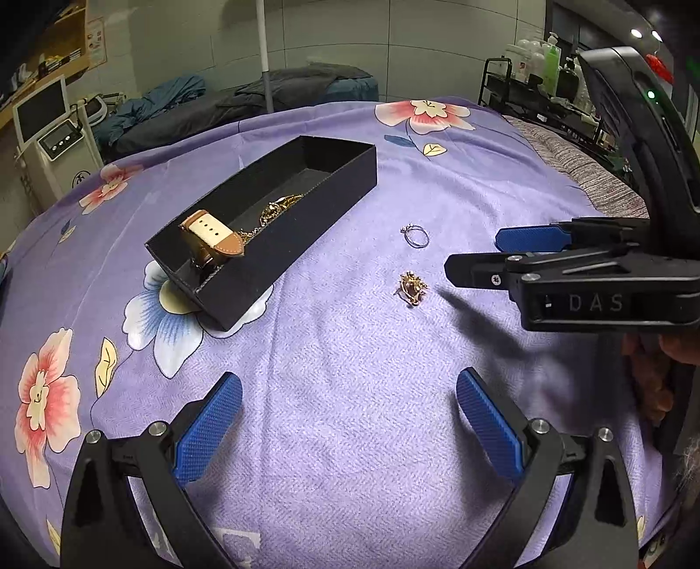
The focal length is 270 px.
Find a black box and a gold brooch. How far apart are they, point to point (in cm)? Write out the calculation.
Black box: pixel (297, 172), depth ~ 27.5 cm
Gold brooch: pixel (411, 289), depth ~ 16.3 cm
Gap in the image plane ~ 16.5 cm
Depth gap = 27.5 - 16.3 = 11.2 cm
Distance = sqrt(gap in the image plane**2 + depth gap**2) = sqrt(16.5**2 + 11.2**2) = 19.9 cm
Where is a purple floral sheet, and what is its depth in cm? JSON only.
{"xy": [348, 459], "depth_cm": 10.7}
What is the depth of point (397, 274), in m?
0.174
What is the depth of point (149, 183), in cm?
32.2
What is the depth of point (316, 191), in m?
0.179
